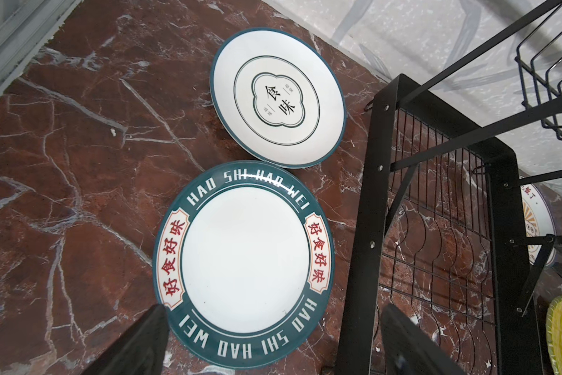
sideways + vertical offset from gripper axis to the lettered-rim plate at (255, 349)
=> left by 0.021 meters, down by 0.162 meters
Which way is the lettered plate at (243, 259), left or right of the gripper jaws?
=> left
Distance from the jaw tips to the lettered-rim plate at (255, 349) along the approach axis?
=> 0.083 meters
